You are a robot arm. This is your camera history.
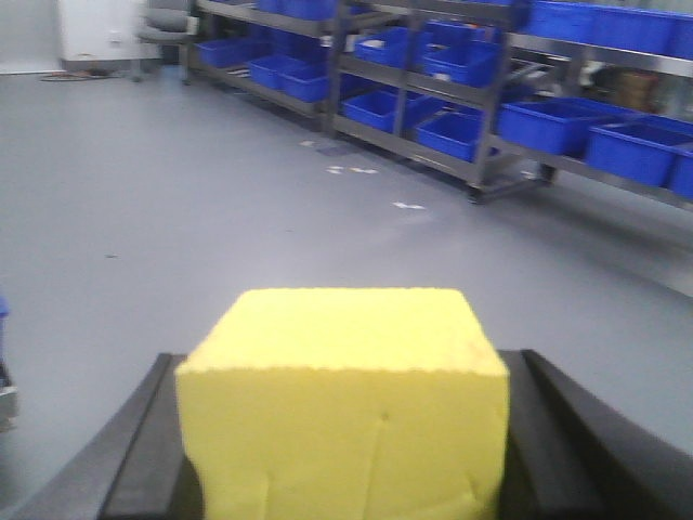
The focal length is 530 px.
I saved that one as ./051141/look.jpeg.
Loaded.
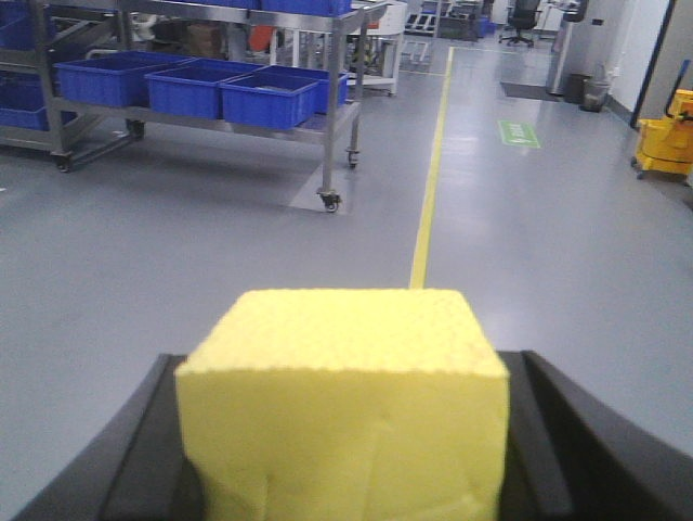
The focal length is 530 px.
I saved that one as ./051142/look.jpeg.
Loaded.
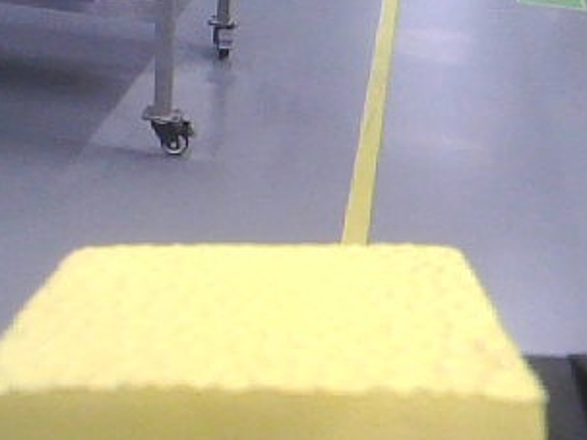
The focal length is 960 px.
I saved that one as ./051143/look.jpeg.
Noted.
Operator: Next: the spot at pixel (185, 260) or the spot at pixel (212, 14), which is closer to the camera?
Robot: spot at pixel (185, 260)
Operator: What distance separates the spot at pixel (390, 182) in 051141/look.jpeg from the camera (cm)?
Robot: 303.6
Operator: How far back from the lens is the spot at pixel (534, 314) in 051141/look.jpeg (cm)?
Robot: 188.7
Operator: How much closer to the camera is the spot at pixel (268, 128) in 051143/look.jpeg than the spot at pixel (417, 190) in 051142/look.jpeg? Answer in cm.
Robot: 46.7
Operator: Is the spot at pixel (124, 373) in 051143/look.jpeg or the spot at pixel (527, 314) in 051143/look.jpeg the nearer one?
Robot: spot at pixel (124, 373) in 051143/look.jpeg
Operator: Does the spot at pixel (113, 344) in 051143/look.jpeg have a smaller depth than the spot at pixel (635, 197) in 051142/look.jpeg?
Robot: Yes
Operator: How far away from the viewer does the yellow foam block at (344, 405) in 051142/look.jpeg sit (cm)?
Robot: 7.8
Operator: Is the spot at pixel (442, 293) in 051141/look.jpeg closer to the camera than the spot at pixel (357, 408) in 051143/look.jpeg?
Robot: No
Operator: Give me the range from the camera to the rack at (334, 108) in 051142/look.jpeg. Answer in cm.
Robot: 234.0
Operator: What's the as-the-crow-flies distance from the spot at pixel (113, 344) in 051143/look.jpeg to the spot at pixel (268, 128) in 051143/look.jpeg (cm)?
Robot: 232.2
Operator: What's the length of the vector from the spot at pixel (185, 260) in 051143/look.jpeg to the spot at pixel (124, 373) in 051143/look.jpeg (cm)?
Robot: 2.2
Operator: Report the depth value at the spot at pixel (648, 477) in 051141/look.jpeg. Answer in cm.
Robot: 7.1
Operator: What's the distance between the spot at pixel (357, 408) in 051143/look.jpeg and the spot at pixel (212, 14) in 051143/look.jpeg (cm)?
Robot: 309.8
